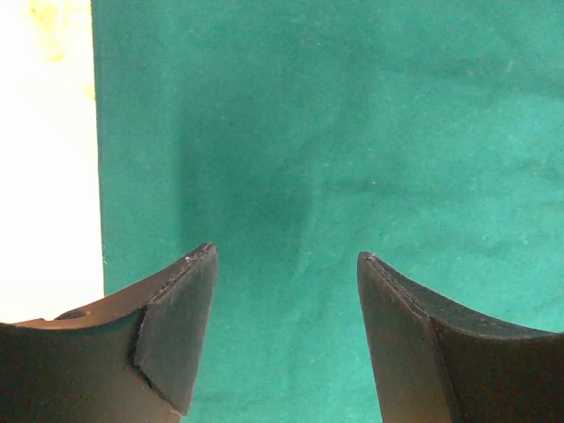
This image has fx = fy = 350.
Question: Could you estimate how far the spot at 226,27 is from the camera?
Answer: It's 6.4 inches away.

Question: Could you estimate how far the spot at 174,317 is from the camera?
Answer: It's 3.8 inches away.

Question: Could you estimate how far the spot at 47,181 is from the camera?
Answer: It's 6.6 inches away.

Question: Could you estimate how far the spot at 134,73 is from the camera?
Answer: It's 6.4 inches away.

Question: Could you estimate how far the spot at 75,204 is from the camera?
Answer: It's 6.8 inches away.

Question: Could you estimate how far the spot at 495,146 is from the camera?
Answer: It's 8.0 inches away.

